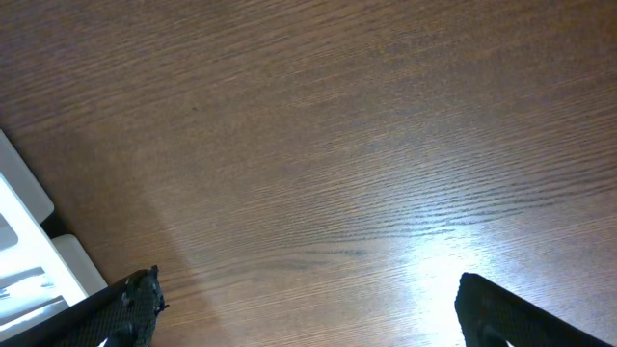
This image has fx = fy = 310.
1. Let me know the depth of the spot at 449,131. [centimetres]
23.9cm
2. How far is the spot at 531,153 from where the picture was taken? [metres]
0.242m
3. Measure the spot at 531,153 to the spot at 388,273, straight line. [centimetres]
15.1cm
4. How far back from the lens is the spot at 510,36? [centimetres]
21.8cm
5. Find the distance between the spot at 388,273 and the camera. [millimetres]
277mm
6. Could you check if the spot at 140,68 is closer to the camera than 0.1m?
Nope
